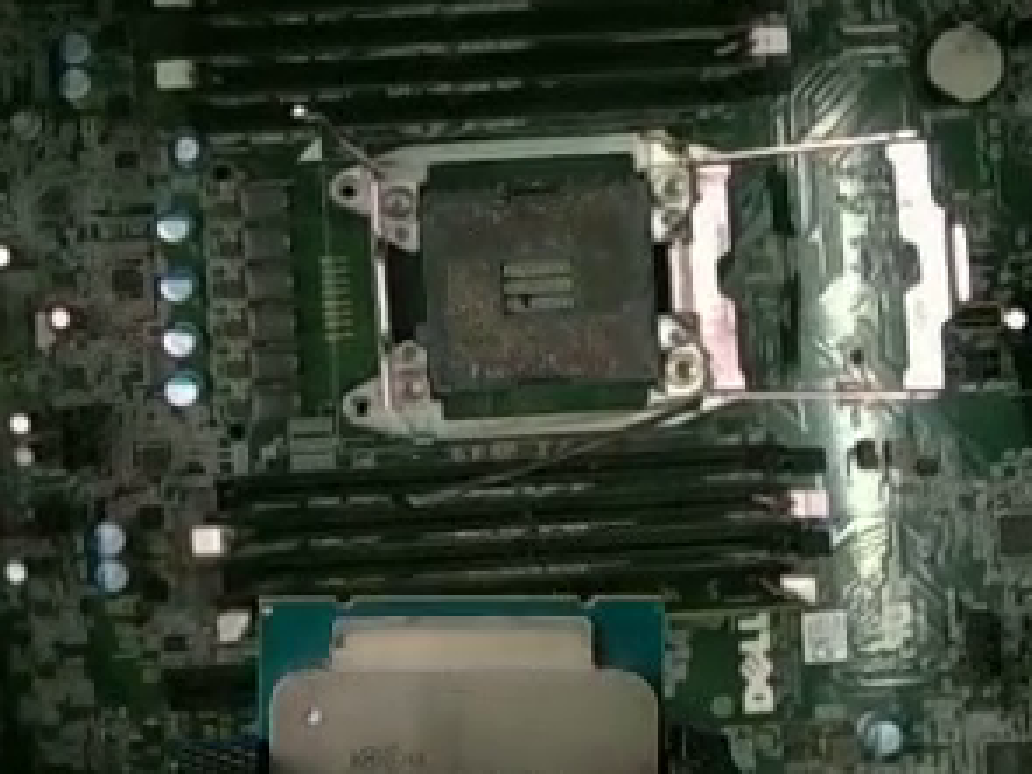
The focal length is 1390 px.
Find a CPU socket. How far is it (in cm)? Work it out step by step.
Position in the image: (550, 299)
Opposite edges: (375, 296), (717, 274)
Size in the image = √((717 - 375)² + (296 - 274)²) = 343 px
Real size ≈ 8.6 cm
Distance from the camera = focal length × real size / size in the image = 1390 × 8.6 / 343 = 34.9 cm
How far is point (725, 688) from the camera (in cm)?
35.5
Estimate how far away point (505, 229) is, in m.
0.355
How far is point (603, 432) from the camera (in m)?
0.354
